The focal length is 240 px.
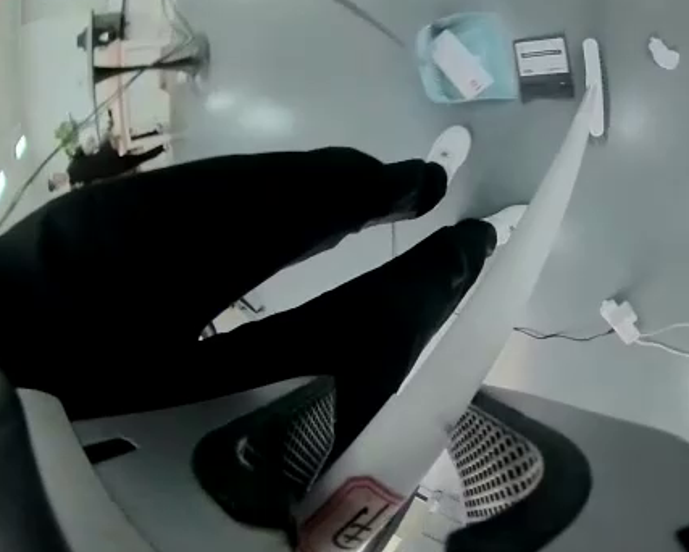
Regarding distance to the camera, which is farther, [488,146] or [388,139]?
[388,139]

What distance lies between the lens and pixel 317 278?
138.7 cm

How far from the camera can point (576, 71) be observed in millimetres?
318

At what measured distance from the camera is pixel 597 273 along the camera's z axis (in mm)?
499

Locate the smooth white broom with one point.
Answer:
(552, 199)

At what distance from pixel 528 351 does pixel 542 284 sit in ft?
0.97

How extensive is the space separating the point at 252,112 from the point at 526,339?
5.457ft

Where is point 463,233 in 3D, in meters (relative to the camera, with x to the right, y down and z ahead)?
(0.283, -0.101, 0.529)

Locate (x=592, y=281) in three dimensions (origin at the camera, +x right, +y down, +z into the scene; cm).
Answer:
(75.2, 3.2, 51.7)

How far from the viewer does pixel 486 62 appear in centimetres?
45.4

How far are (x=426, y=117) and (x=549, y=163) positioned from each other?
39.6 centimetres

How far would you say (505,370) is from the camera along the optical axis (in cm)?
85.1

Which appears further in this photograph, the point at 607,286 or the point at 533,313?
the point at 533,313

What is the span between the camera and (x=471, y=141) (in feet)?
1.94

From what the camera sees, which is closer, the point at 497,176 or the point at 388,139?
the point at 497,176

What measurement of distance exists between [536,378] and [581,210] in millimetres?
692

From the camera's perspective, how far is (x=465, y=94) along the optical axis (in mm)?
534

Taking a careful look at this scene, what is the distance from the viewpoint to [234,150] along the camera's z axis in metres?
1.36
